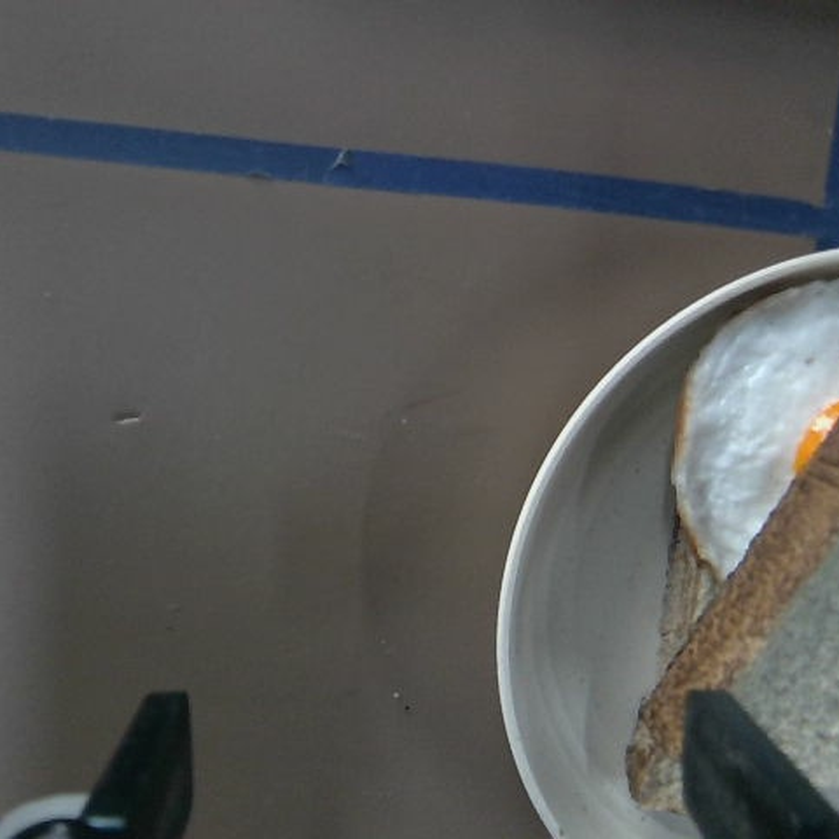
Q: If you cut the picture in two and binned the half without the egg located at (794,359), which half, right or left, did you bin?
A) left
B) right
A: A) left
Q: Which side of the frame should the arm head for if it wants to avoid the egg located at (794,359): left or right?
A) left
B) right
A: A) left
